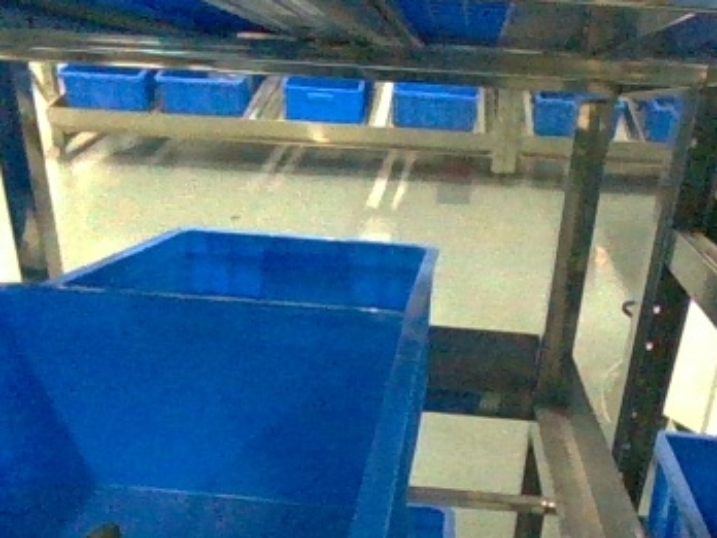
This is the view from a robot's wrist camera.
<question>Give the 3D distance separating the point at (64, 456) and the point at (56, 532). Measure in centimeters.</question>
<answer>7.1 centimetres</answer>
<question>Has the point at (662, 438) got more than 200 centimetres of space between it and the camera?</question>
<answer>No</answer>
<question>Distance of the point at (672, 240) from the lens (centimeters)?</question>
<answer>90.8 centimetres</answer>
<question>What is the Euclidean distance between the point at (590, 217) and the point at (316, 289) (centimeters)?</question>
<answer>34.7 centimetres</answer>
<question>Need depth of the point at (590, 217) from the camera. Measure in centimeters.</question>
<answer>95.1 centimetres</answer>
<question>Along the camera's viewing axis, how much farther is the point at (3, 87) than the point at (56, 532) (centimeters)?</question>
<answer>39.5 centimetres</answer>
<question>Order the point at (316, 289) and the point at (64, 456) by distance to the camera: which is closest?</question>
<answer>The point at (64, 456)</answer>
<question>What's the distance between the point at (3, 87) and the point at (672, 240) (centimeters)?</question>
<answer>76.7 centimetres</answer>
